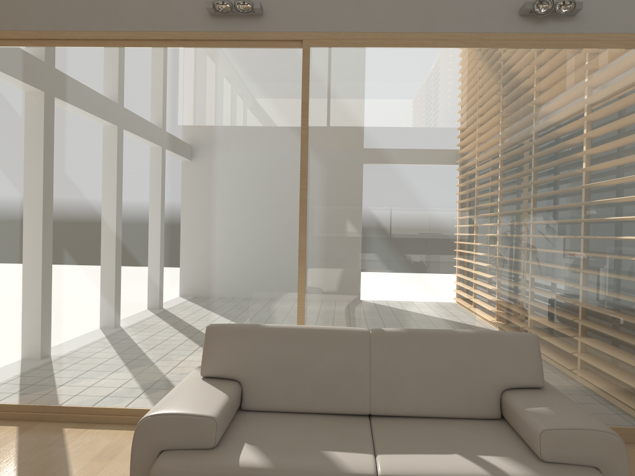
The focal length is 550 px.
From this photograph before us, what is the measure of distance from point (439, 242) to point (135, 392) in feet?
7.66

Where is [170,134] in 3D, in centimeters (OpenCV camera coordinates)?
(-101, -71, 378)

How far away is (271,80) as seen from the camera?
375cm

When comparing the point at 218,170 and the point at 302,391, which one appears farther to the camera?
the point at 218,170

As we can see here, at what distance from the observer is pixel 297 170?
3.75 meters

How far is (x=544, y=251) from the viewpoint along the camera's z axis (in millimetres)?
3654

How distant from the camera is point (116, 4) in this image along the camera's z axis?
376cm

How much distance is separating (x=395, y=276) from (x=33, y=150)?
2.65m

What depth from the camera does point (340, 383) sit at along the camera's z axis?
9.21 feet

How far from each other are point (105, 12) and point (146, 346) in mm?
2318

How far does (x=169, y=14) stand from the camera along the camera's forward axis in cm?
375

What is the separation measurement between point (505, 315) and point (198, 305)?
6.80 ft

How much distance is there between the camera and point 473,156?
367 cm

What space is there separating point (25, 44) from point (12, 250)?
144 cm

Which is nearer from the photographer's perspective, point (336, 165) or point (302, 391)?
point (302, 391)

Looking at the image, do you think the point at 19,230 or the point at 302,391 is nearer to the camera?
the point at 302,391

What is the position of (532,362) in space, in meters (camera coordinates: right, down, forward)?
(1.10, 0.64, 2.81)

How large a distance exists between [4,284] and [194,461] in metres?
2.41

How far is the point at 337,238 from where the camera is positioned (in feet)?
12.2

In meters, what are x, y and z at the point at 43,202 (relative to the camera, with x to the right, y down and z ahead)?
(-1.91, -0.24, 3.83)

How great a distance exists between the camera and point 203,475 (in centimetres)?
219
